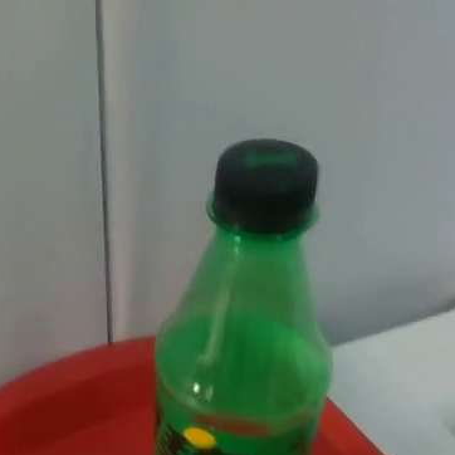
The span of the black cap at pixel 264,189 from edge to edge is 2.7 centimeters.
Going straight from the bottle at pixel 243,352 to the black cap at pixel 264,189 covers 5.7 centimeters.
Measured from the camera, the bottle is 24.1 centimeters away.
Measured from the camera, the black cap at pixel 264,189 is 20.6 centimeters away.
